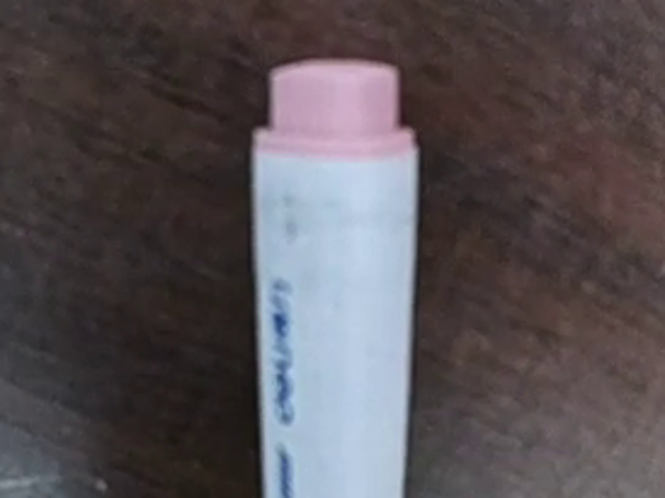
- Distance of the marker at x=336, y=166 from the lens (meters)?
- Approx. 0.063 m
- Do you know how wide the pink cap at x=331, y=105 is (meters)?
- Approx. 0.010 m
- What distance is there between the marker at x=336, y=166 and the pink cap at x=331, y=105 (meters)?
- Approx. 0.005 m
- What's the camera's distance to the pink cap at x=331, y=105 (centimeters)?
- Approx. 6.4 cm
